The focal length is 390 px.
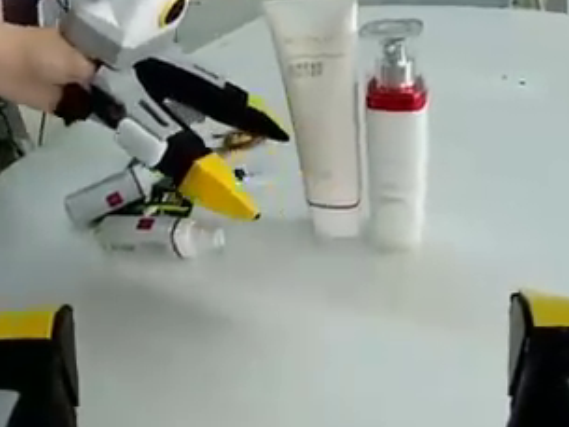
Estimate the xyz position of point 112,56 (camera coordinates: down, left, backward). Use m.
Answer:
(-0.090, 0.105, -0.207)

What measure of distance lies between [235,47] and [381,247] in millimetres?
697

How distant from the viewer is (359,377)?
0.219 m

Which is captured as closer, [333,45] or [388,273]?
[333,45]

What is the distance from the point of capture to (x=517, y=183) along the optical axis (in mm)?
320

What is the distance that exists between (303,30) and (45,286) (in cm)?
30.9

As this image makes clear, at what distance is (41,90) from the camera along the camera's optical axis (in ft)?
0.732

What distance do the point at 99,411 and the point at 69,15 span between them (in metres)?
0.253

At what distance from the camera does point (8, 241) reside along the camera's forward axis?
36.9 cm

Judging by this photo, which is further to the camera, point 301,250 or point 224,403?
point 301,250

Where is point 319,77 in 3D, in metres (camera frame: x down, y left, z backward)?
(-0.085, -0.022, -0.236)

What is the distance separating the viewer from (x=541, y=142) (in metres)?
0.357

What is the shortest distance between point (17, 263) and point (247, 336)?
262 mm

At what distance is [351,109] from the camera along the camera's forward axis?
0.807 ft

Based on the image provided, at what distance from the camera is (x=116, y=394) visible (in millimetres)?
225

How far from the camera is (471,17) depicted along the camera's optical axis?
2.594 feet

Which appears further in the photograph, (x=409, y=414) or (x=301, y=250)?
(x=301, y=250)
